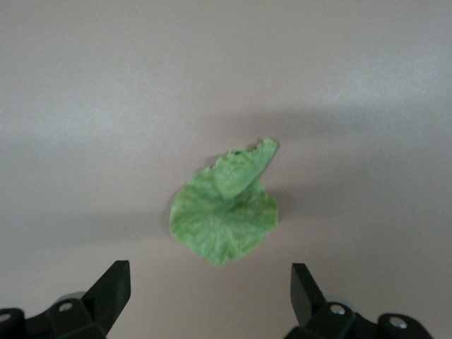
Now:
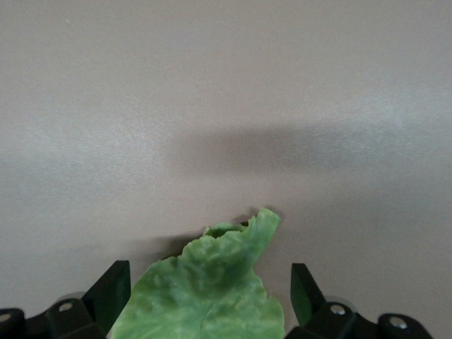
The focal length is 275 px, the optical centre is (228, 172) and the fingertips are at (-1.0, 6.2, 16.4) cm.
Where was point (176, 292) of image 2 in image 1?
[209, 192]
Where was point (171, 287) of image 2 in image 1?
[206, 189]
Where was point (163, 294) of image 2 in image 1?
[202, 193]
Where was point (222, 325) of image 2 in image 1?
[238, 214]
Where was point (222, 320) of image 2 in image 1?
[239, 210]
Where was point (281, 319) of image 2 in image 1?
[276, 209]
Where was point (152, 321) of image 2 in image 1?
[195, 210]
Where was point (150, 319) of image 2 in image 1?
[193, 208]
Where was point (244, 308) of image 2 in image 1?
[252, 204]
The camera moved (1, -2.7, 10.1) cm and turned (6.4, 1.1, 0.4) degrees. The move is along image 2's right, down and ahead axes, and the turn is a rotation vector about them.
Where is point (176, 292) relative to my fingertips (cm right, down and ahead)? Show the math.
In image 1: (209, 192)
Lens distortion: small
Corrected for the turn = (209, 192) rotated by (-6.4, -1.1, -0.4) degrees = (204, 223)
Shift in y = 223 - 292 = -69 px
Pixels from centre = 223 - 172 = 51 px
Depth = (focal length * move down - pixels from centre * move ahead) / shift = (275 * (-2.7) - 51 * 10.1) / (-69) = (-742.5 - 515.1) / (-69) = -1257.6 / (-69) = 18.2 cm
Right of the camera = (x - centre x) * depth / focal length = (176 - 228) * 18.2 / 275 = -3.4 cm
Down from the camera = (y - centre y) * depth / focal length = (292 - 172) * 18.2 / 275 = 7.9 cm
From the fingertips = (right, down, depth) - fingertips = (-3.4, 7.9, 18.2) - (-1.0, 6.2, 16.4) = (-2.4, 1.7, 1.8) cm
Between the fingers? no
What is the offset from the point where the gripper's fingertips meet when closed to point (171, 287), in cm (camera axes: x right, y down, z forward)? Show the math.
In image 1: (206, 189)
Lens distortion: small
Corrected for the turn = (206, 189) rotated by (-6.4, -1.1, -0.4) degrees = (201, 220)
Shift in y = 220 - 287 = -67 px
Pixels from centre = 220 - 172 = 48 px
Depth = (focal length * move down - pixels from centre * move ahead) / shift = (275 * (-2.7) - 48 * 10.1) / (-67) = (-742.5 - 484.8) / (-67) = -1227.3 / (-67) = 18.3 cm
Right of the camera = (x - centre x) * depth / focal length = (171 - 228) * 18.3 / 275 = -3.8 cm
Down from the camera = (y - centre y) * depth / focal length = (287 - 172) * 18.3 / 275 = 7.7 cm
From the fingertips = (right, down, depth) - fingertips = (-3.8, 7.7, 18.3) - (-1.0, 6.2, 16.4) = (-2.8, 1.5, 1.9) cm
Between the fingers? no
